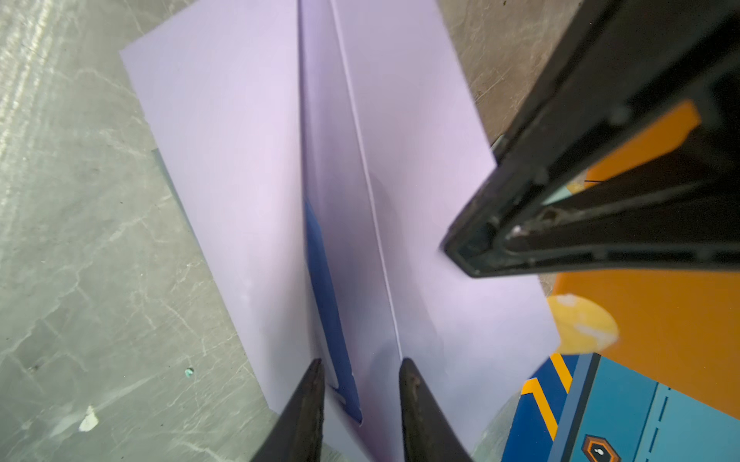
Q: does the spot at pixel (669, 155) exceed 100 millimetres in distance from the camera
A: no
Q: What's the as-the-crow-flies distance from the spot at pixel (248, 429) to the spot at pixel (138, 329)?
A: 107 millimetres
Q: the depth at the spot at pixel (248, 429)?
A: 194 millimetres
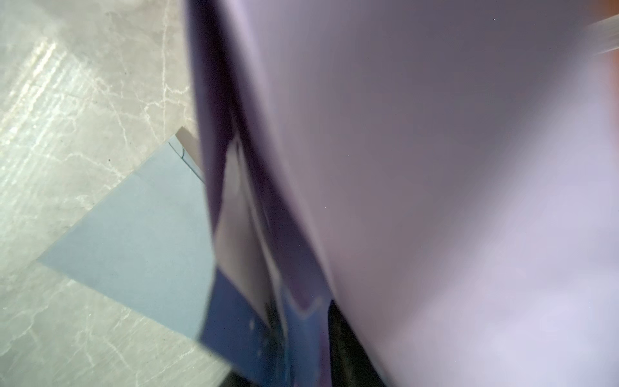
Q: does the spot at pixel (147, 314) exceed 83 millimetres in distance from the camera
A: yes
Q: What's the as-the-crow-flies distance from the spot at pixel (81, 317) to the spot at pixel (121, 230)?
A: 54 millimetres
Q: the depth at the spot at pixel (45, 72)?
A: 128 millimetres
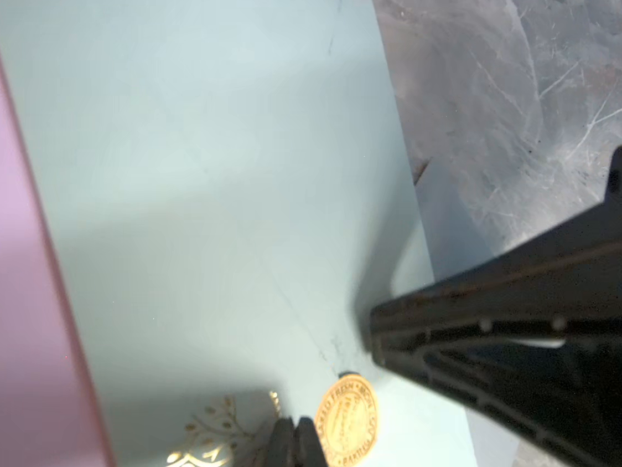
Q: does the spot at pixel (438, 119) exceed 90 millimetres in distance from the camera
A: yes
Q: What's the as-the-crow-flies distance from the spot at pixel (561, 41) to the spot at pixel (438, 119)?
A: 138 millimetres
Q: the depth at the spot at pixel (124, 42)?
A: 82 millimetres
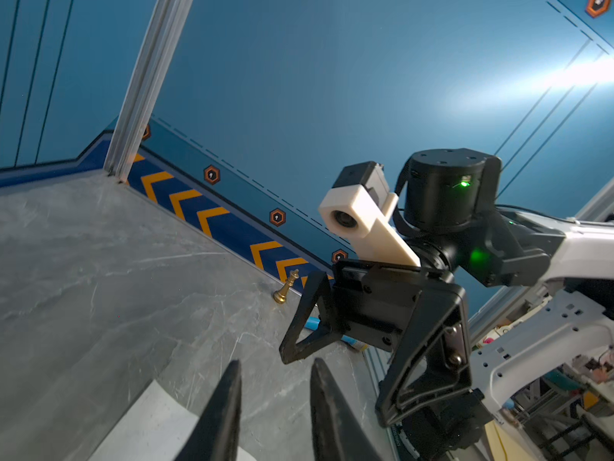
Q: does the spot at pixel (570, 64) exceed 1000 millimetres in distance from the camera
A: no
Q: What's the as-the-crow-flies distance from the spot at pixel (570, 64) to the spot at pixel (148, 227)?
A: 895 millimetres
Q: the depth at the spot at pixel (245, 77)?
A: 571 millimetres
